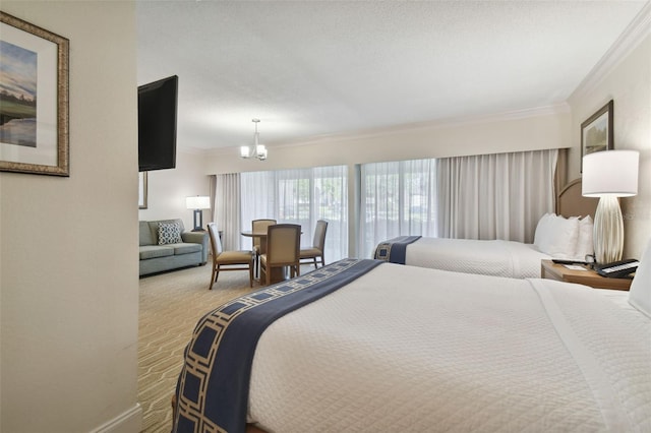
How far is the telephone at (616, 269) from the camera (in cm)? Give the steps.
Edges: (594, 269), (639, 262)
True size parallel to the image plane ≈ 31.5 cm
Size in pixels = √((639 - 594)² + (269 - 262)²) = 46 px
Focal length ≈ 290 px
Distance from the camera = focal length × true size / size in pixels = 290 × 31.5 / 46 = 198.6 cm
